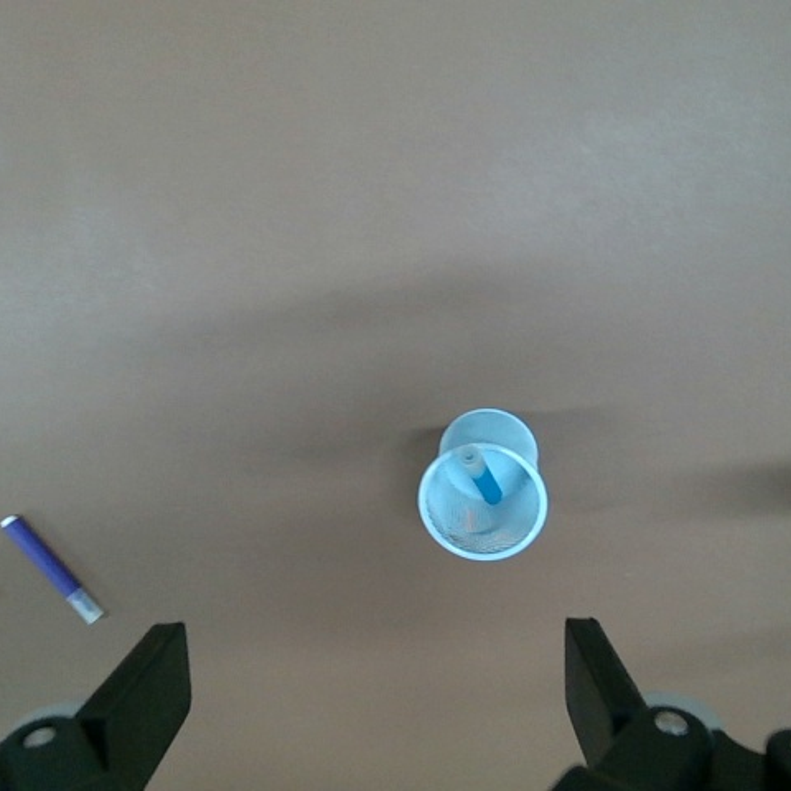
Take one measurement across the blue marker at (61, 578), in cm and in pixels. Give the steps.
Physical size ≈ 13.2 cm
Endpoints: (8, 518), (98, 619)
Size in pixels = √((98 - 8)² + (619 - 518)²) = 135 px
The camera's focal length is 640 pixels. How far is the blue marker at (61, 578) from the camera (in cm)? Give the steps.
Depth = focal length · physical size / size in pixels = 640 · 13.2 / 135 = 62.6 cm
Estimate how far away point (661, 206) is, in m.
0.474
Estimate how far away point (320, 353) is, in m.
0.540
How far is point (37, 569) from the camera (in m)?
0.638
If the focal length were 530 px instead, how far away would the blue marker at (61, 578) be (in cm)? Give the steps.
Depth = focal length · physical size / size in pixels = 530 · 13.2 / 135 = 51.8 cm
